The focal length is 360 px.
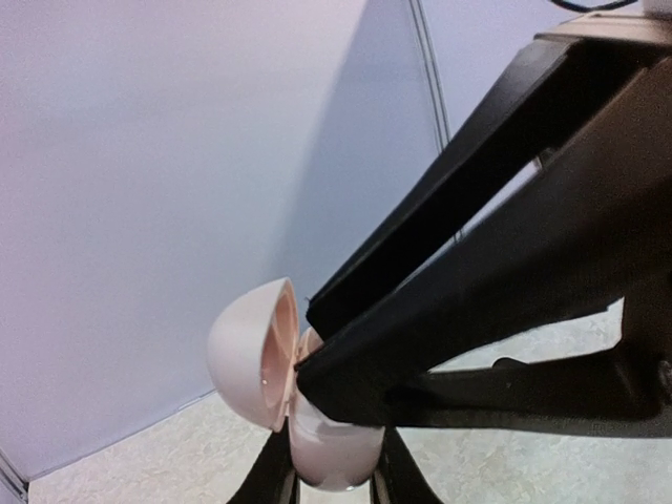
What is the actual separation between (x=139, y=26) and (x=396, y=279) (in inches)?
24.18

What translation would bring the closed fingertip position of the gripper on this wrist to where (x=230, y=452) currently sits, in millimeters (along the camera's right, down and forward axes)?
(-145, 236, 343)

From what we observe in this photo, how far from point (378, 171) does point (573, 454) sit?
0.658 metres

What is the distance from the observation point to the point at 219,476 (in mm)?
394

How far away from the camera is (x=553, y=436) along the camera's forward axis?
334 millimetres

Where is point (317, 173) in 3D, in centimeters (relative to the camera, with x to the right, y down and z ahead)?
(-3.0, -14.3, 68.8)

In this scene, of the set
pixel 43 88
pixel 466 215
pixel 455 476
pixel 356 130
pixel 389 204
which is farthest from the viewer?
pixel 389 204

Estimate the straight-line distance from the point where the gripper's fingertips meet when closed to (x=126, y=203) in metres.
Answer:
0.515

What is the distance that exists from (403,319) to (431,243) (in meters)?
0.022

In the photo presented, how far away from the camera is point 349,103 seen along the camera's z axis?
717 mm

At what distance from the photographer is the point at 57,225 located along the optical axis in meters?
0.419

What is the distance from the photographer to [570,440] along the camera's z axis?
319 mm

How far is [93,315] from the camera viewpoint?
46.4cm

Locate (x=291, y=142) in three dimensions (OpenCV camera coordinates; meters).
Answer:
(-0.077, -0.195, 0.645)

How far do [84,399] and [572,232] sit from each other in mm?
656

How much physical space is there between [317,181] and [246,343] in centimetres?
64.3

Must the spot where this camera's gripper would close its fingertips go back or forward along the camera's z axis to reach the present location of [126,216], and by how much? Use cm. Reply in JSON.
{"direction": "forward", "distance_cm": 39.3}

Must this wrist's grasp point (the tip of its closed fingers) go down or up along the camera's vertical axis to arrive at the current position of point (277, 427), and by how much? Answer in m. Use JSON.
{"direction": "up", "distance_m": 0.017}

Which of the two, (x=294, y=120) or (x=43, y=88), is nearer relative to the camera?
(x=43, y=88)

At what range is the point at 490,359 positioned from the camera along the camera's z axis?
507 mm

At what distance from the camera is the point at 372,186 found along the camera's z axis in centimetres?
78.0

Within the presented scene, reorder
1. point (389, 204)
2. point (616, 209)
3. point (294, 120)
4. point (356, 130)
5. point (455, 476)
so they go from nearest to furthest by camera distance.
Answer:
1. point (616, 209)
2. point (455, 476)
3. point (294, 120)
4. point (356, 130)
5. point (389, 204)

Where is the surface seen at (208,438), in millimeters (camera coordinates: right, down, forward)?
(-188, 288, 466)

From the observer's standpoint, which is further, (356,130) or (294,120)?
(356,130)

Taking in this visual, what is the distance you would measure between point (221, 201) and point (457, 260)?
1.896 feet

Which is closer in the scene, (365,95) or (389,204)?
(365,95)

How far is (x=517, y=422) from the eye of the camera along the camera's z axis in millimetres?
52
